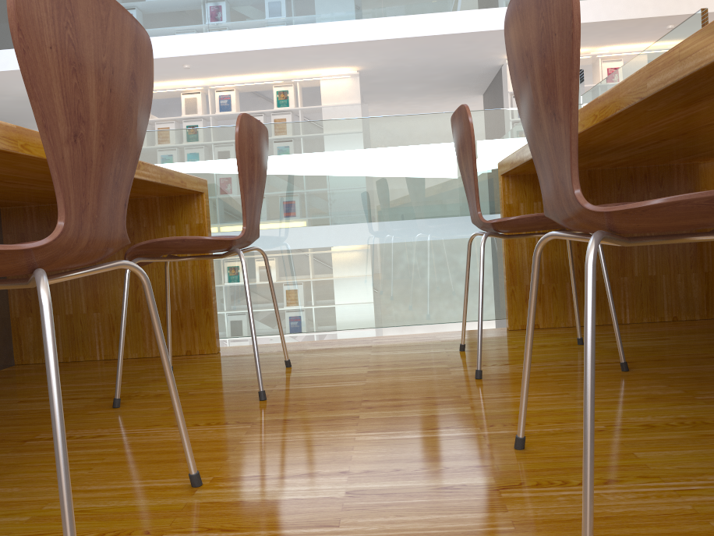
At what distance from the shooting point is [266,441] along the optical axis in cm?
131

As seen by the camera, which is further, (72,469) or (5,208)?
(5,208)

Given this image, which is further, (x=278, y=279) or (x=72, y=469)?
(x=278, y=279)

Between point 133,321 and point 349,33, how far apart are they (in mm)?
5351

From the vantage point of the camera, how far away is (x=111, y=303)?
2402mm

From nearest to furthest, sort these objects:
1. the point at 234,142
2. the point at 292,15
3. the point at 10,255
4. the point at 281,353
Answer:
the point at 10,255 < the point at 281,353 < the point at 234,142 < the point at 292,15

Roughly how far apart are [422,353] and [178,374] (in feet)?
2.43

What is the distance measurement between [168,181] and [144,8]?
6.05 metres

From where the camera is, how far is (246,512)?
97 centimetres

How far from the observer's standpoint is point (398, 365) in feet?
6.48

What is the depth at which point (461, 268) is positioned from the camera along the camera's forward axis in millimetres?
2534

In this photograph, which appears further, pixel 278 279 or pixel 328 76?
pixel 328 76

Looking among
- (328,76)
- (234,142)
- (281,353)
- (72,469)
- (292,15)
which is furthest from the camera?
(328,76)

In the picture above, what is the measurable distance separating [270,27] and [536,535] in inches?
272

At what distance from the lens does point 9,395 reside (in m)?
1.91

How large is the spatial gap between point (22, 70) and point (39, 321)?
1.93 m

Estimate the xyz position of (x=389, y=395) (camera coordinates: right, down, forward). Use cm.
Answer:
(8, 30, 161)

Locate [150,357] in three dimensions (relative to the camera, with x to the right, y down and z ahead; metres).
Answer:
(-0.72, 0.31, 2.41)

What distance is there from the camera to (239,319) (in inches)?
99.2

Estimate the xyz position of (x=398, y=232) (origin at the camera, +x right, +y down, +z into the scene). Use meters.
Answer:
(0.15, -0.13, 2.52)

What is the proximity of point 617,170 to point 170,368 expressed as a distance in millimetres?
1907

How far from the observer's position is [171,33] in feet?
23.8

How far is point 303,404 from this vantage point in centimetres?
158
